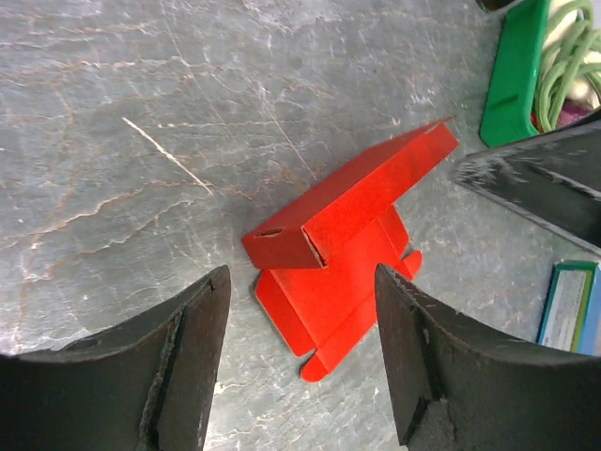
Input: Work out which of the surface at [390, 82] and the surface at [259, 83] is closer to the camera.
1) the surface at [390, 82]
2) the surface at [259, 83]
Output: 2
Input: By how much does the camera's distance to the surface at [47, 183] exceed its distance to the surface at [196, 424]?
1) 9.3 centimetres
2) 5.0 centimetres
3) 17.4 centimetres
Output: 1
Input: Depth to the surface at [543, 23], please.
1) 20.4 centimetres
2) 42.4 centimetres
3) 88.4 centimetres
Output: 2
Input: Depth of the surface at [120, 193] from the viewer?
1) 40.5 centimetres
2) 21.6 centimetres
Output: 2
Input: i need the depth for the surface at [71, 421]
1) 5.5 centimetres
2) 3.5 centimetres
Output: 1
